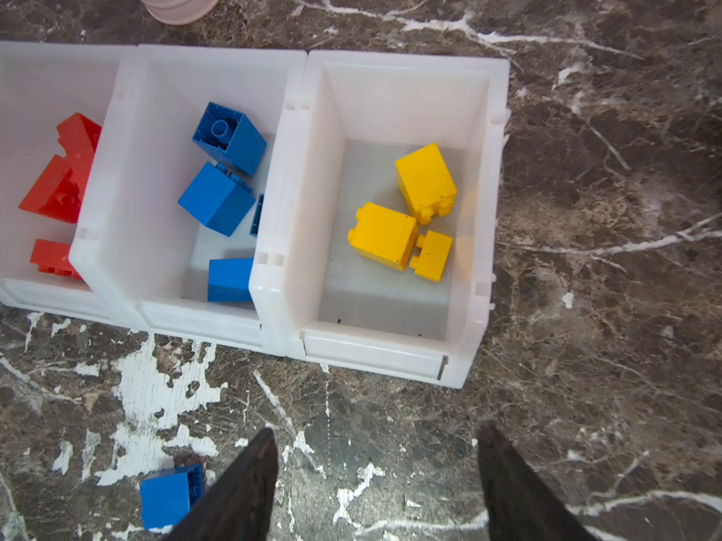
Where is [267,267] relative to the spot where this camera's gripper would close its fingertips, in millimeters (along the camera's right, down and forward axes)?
(-56, -52, 80)

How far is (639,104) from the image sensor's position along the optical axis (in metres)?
0.228

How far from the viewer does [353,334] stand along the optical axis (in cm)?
20.2

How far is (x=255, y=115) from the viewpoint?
0.807 feet

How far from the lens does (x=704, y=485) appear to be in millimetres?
187

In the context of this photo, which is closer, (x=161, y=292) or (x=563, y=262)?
(x=563, y=262)

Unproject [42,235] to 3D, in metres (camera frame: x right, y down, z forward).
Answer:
(-0.265, -0.028, 0.268)

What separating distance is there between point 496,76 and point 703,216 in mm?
190

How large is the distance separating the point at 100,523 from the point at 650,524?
1.323ft

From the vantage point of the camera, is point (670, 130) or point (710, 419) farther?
point (670, 130)

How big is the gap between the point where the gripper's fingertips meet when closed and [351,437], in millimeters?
151

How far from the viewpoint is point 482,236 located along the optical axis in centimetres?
15.7

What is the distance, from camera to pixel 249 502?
0.077 meters

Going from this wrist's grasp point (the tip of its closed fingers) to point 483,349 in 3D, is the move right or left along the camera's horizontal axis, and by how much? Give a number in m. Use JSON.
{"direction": "right", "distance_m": 0.088}

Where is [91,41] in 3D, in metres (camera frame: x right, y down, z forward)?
(-0.278, -0.222, 0.330)

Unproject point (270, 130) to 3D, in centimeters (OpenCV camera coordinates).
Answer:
(-7.7, -11.2, 26.7)

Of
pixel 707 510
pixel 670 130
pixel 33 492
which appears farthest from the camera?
pixel 33 492

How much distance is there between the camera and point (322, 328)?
204mm

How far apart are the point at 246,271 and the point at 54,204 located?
0.158m

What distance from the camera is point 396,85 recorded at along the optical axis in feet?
0.620

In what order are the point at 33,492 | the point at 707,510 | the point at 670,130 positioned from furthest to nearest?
the point at 33,492
the point at 670,130
the point at 707,510

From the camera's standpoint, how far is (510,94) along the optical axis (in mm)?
246

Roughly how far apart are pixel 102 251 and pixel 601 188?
34.8 centimetres

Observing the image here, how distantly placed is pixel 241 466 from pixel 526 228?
0.759 feet

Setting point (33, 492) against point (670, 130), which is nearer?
point (670, 130)

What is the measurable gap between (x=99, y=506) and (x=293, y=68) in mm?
345

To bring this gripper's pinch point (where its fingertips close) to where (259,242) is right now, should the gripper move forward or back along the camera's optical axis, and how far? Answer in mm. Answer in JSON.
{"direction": "forward", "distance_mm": 83}
